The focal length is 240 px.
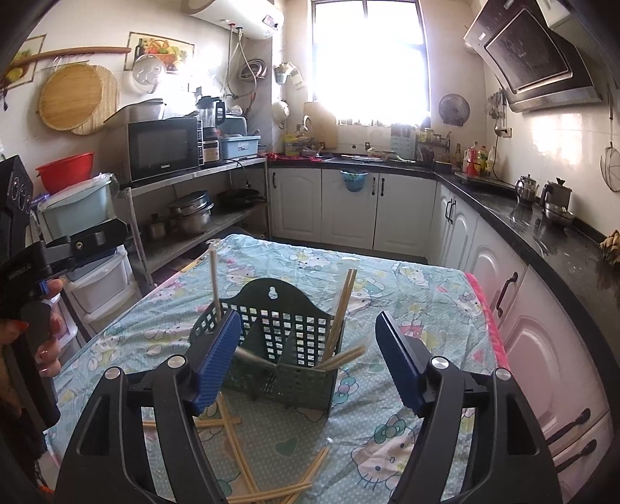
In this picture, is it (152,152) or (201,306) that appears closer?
(201,306)

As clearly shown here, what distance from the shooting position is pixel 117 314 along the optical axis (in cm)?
76.4

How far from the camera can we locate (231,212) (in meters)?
1.565

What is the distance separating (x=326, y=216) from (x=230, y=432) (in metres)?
1.652

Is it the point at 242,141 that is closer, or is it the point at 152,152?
the point at 152,152

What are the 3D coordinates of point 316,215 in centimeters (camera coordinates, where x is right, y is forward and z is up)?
(6.4, 180.3, 29.7)

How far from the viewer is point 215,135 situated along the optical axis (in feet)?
3.866

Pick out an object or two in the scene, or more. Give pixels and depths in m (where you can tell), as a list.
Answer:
- metal shelf (185, 175): 0.990 m
- table (426, 294): 0.480 m
- dark green slotted utensil basket (282, 349)

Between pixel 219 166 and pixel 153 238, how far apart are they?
54.8cm

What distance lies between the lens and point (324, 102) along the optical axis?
189.1 cm

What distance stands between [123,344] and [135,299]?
0.696 meters

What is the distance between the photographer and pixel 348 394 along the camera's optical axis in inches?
11.46

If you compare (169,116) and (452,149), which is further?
(452,149)

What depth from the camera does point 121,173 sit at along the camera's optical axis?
0.744 m

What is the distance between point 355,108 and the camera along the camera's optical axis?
188.5 cm

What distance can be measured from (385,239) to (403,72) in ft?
5.281

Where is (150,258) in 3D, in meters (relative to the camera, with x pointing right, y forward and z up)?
(-0.755, 0.966, -0.016)

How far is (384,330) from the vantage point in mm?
106
